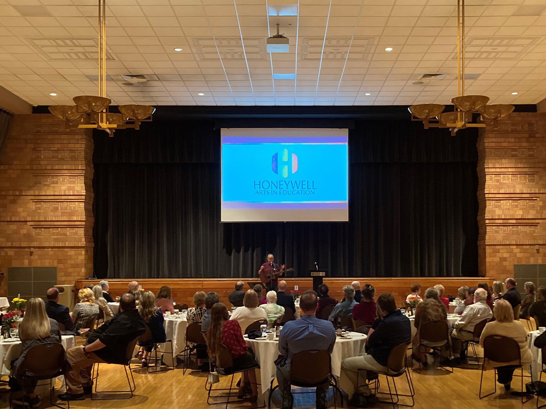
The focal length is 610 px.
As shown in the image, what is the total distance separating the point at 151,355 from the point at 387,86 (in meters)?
8.17

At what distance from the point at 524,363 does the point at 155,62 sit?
919 centimetres

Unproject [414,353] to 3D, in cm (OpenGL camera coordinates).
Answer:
(211, -221, -878)

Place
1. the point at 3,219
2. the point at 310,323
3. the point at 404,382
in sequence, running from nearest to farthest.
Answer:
the point at 310,323
the point at 404,382
the point at 3,219

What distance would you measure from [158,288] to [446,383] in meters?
9.58

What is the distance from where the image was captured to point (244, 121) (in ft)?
54.6

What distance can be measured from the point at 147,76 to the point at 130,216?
5.11m

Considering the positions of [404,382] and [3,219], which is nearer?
[404,382]

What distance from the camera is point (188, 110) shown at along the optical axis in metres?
16.3

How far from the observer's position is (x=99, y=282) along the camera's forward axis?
1495 centimetres

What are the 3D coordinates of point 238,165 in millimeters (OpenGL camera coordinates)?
(-901, 1023, -16177)

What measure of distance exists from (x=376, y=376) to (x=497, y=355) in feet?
4.39

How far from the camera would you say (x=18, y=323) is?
6.76 metres

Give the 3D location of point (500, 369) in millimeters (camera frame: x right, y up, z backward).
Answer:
(2659, -1929, -6870)

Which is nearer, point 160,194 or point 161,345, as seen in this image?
point 161,345

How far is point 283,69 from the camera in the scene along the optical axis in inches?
508

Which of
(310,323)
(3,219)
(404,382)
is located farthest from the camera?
(3,219)

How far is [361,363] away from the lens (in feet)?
20.4

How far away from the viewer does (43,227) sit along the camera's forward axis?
52.5 ft

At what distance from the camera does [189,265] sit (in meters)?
17.2

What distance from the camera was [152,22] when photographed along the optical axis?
10.4 metres

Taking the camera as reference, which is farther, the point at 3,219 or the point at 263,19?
the point at 3,219

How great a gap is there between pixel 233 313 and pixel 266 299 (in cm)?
245
